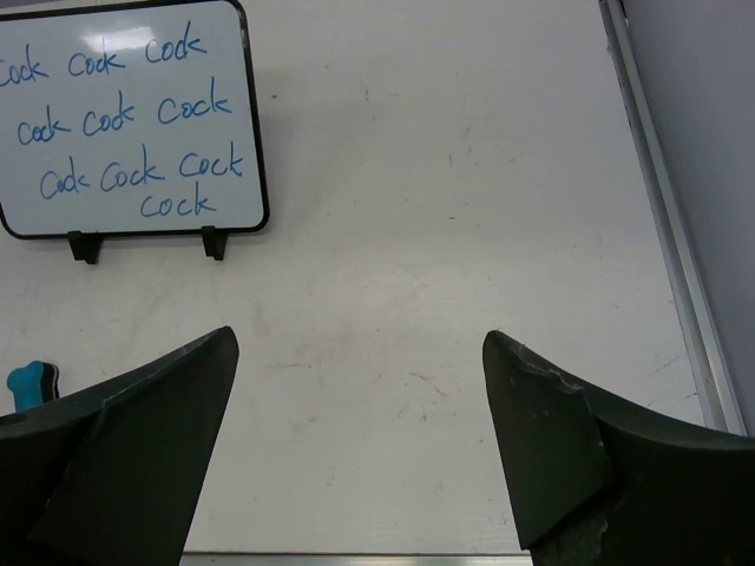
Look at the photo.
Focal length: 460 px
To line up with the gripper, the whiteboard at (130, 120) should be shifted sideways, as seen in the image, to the right.
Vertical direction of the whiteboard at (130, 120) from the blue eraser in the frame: up
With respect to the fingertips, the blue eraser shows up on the left side of the frame.
